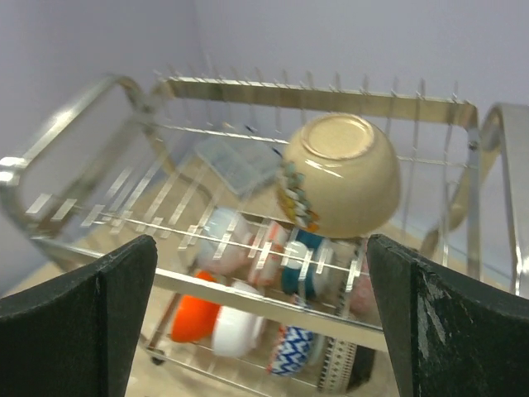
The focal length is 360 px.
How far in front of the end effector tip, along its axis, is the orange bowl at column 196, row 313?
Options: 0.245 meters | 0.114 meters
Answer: 0.114 meters
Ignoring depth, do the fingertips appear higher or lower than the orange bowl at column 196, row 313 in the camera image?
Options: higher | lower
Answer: higher
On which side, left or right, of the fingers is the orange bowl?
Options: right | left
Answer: left
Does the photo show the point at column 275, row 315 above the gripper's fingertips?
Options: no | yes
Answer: no
